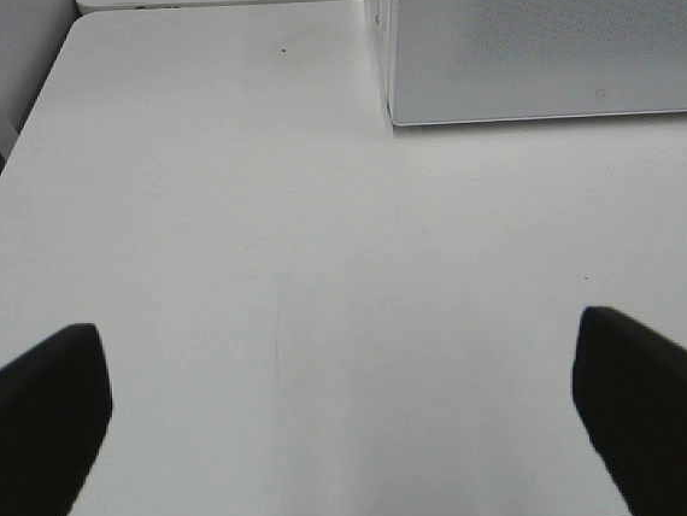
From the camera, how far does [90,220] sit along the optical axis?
492 mm

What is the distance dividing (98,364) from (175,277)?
1.126 ft

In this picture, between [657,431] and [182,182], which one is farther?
[182,182]

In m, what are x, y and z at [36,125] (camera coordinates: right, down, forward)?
(-0.294, -0.127, 0.569)

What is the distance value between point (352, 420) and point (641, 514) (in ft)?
0.942

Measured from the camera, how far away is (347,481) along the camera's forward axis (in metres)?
0.359

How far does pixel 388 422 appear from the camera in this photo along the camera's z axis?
379 millimetres

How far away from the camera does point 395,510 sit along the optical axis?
0.348m

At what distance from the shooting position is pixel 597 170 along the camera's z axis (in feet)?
1.662

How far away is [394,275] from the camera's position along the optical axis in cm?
44.8

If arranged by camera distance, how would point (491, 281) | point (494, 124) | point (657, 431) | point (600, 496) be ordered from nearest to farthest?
1. point (657, 431)
2. point (600, 496)
3. point (491, 281)
4. point (494, 124)

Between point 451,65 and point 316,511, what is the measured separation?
347 mm

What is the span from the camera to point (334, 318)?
1.399 feet

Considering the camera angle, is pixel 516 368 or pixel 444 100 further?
pixel 444 100

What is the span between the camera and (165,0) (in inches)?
27.71

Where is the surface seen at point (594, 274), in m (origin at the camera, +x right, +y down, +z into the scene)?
(0.185, 0.012, 0.442)

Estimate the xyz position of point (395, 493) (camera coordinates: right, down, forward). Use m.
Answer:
(0.030, 0.136, 0.354)

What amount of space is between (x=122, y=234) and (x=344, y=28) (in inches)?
13.66

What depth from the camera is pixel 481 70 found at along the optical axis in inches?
19.19

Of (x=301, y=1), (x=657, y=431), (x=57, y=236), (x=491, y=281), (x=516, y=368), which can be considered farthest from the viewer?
(x=301, y=1)

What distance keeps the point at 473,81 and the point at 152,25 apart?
391mm

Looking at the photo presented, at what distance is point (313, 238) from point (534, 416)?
0.673 feet

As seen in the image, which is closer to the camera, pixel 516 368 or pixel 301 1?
pixel 516 368
